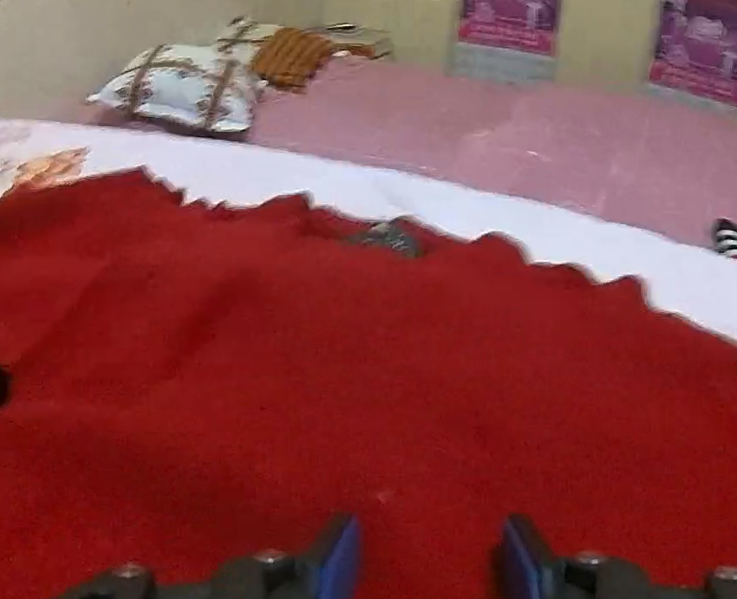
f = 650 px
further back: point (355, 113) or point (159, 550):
point (355, 113)
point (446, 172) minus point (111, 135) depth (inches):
22
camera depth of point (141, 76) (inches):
50
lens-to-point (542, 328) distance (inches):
8
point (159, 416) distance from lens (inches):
6
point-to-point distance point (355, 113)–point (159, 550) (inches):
56
